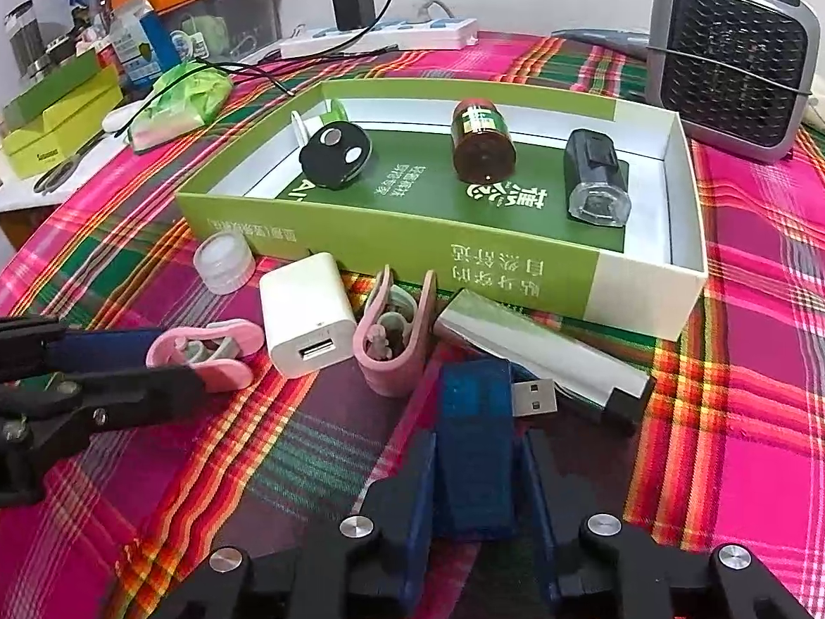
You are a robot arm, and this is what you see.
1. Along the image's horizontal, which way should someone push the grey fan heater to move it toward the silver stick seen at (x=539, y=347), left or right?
Left
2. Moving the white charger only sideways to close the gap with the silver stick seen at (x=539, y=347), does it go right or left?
Right
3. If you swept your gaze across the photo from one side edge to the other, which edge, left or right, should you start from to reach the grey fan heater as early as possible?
Right
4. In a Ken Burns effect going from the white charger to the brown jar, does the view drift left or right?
Right
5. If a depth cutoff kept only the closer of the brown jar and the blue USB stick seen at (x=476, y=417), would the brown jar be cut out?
Yes
